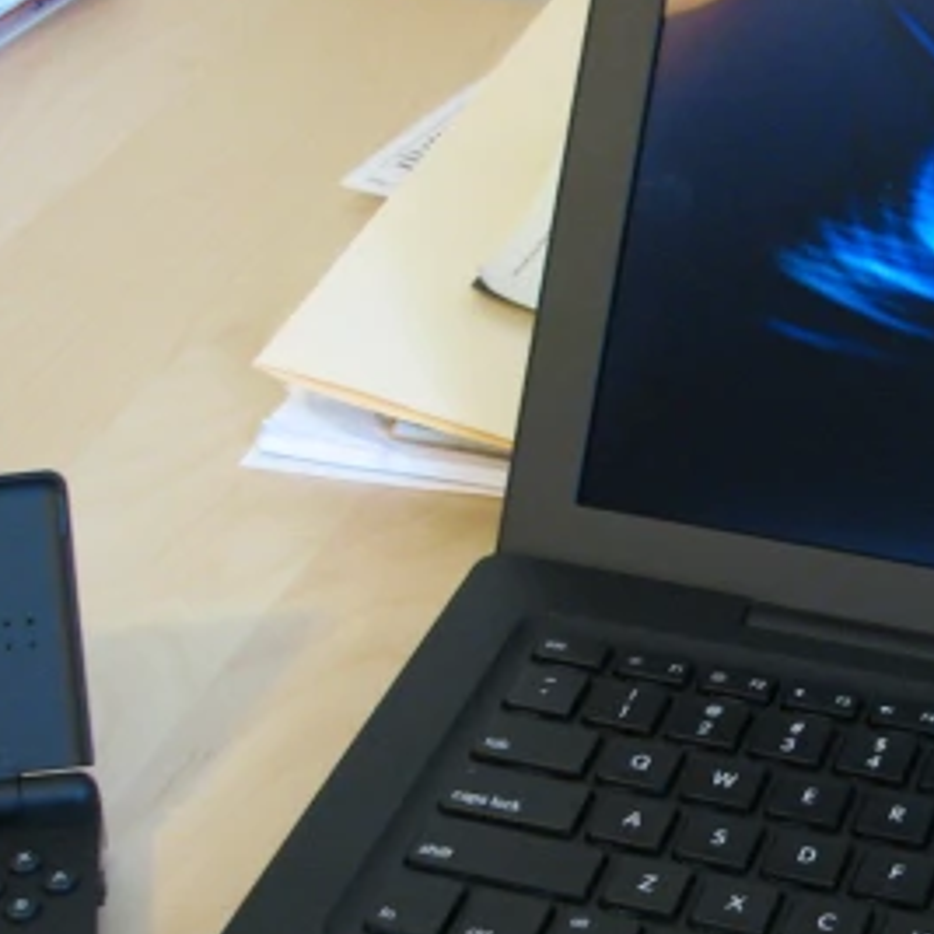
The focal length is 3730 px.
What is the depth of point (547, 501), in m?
0.86
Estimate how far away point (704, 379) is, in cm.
85.0
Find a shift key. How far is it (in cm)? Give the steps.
Location: (508, 858)
Edges: (414, 844), (599, 869)
Size in the image = √((599 − 414)² + (869 − 844)²) = 187 px
True size ≈ 3.9 cm
Distance from the camera = focal length × true size ÷ size in the image = 3730 × 3.9 ÷ 187 = 77.8 cm
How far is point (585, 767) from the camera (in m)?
0.80
